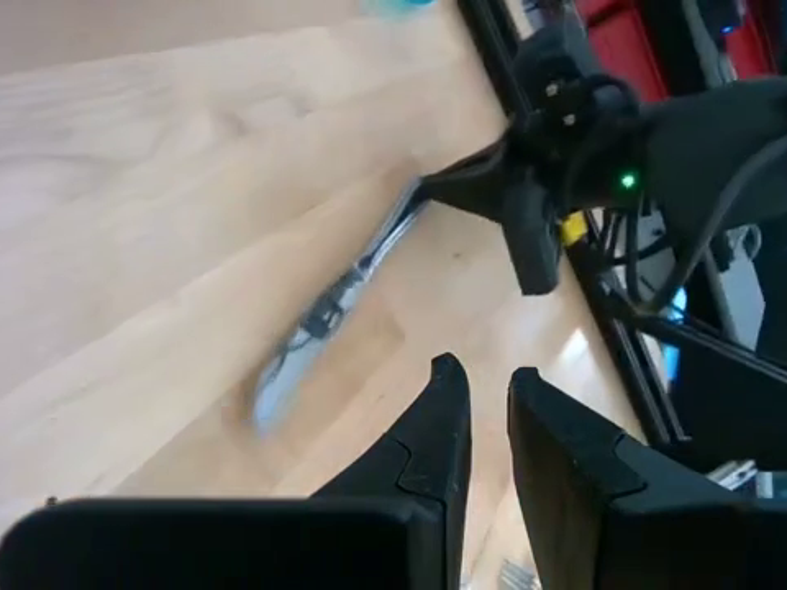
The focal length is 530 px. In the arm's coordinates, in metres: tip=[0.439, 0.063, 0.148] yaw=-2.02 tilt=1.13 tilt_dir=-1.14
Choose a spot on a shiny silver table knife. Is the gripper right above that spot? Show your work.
Shiny silver table knife: at (320, 322)
Going straight down, the gripper lands at: (139, 453)
Offset right in the picture ≈ 0.073 m
Offset up in the picture ≈ 0.074 m
Picture right, in the arm's axes = (cos(yaw), sin(yaw)) = (cos(-2.02), sin(-2.02)) = (-0.434, -0.901)
Picture up, in the arm's axes = (-sin(yaw), cos(yaw)) = (0.901, -0.434)
Move = offset right × picture right + offset up × picture up = 0.073 × (-0.434, -0.901) + 0.074 × (0.901, -0.434) = (0.035, -0.098) m
Target = tip + move = (0.439, 0.063) + (0.035, -0.098) = (0.474, -0.035) m
Length of the move = √(0.035² + (-0.098)²) = 0.104 m
Lined up (within 0.02 m)? 0.104 ≥ 0.02, so no
